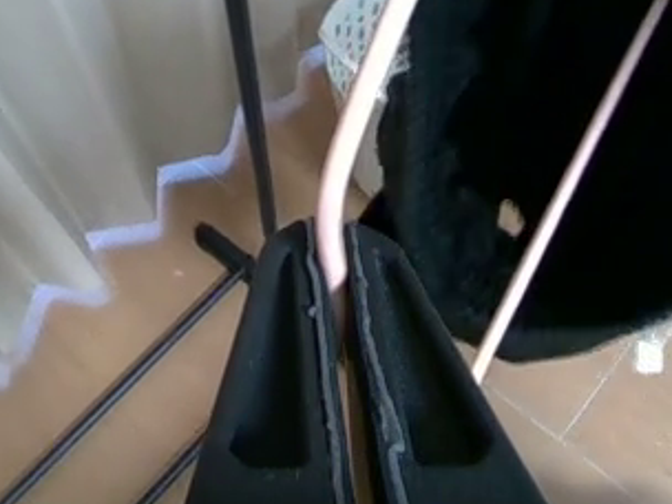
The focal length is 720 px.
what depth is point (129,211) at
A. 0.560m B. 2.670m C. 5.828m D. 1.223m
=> D. 1.223m
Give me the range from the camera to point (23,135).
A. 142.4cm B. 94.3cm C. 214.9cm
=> B. 94.3cm
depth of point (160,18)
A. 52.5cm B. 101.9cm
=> B. 101.9cm
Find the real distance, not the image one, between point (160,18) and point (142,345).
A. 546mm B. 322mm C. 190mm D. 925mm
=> A. 546mm
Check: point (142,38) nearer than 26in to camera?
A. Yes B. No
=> B. No
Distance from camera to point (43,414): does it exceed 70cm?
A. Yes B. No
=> A. Yes
